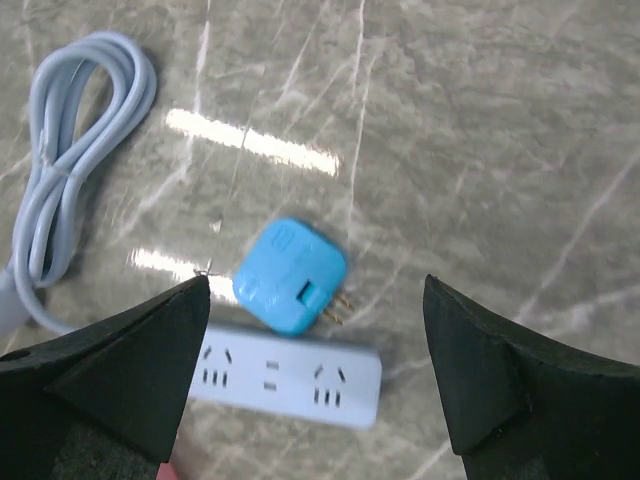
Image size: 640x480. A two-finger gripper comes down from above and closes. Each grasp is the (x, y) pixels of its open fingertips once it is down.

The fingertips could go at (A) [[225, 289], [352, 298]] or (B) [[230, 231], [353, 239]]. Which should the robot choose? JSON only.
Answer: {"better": "A", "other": "slips"}

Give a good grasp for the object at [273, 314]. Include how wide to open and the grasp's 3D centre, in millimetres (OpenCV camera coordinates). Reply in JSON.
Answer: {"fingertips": [[215, 311], [348, 297]], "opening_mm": 90, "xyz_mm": [-31, 43, 254]}

